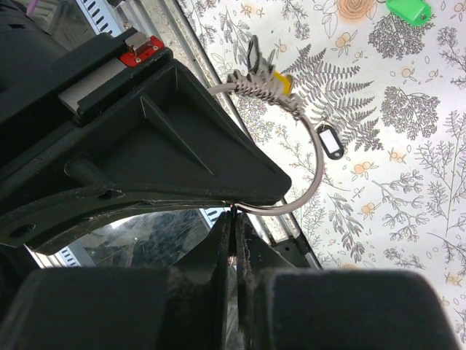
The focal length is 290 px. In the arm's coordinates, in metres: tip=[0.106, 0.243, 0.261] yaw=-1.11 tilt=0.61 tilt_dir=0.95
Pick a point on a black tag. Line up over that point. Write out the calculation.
Black tag: at (332, 145)
Spot straight below the gripper: (296, 131)
Gap right in the picture: about 0.047 m
Gap up in the picture: about -0.014 m
Picture right, in the arm's axes = (cos(yaw), sin(yaw)) = (cos(-1.11), sin(-1.11)) = (0.445, -0.896)
Picture up, in the arm's axes = (-sin(yaw), cos(yaw)) = (0.896, 0.445)
Move = gap right * picture right + gap up * picture up = 0.047 * (0.445, -0.896) + (-0.014) * (0.896, 0.445) = (0.008, -0.048) m
Goal = tip + move = (0.106, 0.243) + (0.008, -0.048) = (0.114, 0.195) m
Length of the move = sqrt(0.008^2 + (-0.048)^2) = 0.049 m
Already lined up (within 0.02 m)? 0.049 >= 0.02, so no
